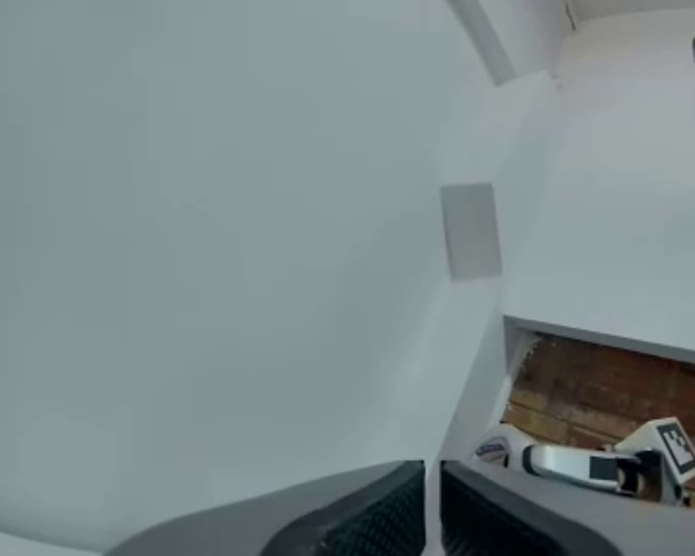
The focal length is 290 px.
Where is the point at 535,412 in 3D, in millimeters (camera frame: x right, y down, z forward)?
(463, 344, 591)

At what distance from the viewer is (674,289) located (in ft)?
1.152

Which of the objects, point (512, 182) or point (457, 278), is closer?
point (512, 182)

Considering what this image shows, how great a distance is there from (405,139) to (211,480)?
0.777 meters

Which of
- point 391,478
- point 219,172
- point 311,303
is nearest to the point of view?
point 391,478

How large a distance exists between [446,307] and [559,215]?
39.6 centimetres

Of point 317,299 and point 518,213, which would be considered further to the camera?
point 518,213

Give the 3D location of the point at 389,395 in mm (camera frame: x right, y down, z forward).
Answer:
(89, 271, 646)

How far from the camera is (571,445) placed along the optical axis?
0.491m

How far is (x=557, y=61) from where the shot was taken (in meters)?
0.967

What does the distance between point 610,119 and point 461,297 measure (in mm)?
780

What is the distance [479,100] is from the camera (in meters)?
0.775

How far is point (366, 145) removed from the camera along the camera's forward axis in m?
0.591

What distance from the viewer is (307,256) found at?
1.779 ft

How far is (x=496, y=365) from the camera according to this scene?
631 millimetres

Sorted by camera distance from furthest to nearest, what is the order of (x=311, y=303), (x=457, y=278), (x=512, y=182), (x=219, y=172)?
1. (x=457, y=278)
2. (x=512, y=182)
3. (x=311, y=303)
4. (x=219, y=172)

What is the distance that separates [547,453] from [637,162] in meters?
0.844

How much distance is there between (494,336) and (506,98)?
2.309 ft

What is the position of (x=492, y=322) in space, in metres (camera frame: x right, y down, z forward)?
(0.330, 0.101, 0.611)

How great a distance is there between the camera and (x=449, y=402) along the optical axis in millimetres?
572

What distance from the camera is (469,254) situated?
68.5 centimetres

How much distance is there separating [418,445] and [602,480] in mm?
492
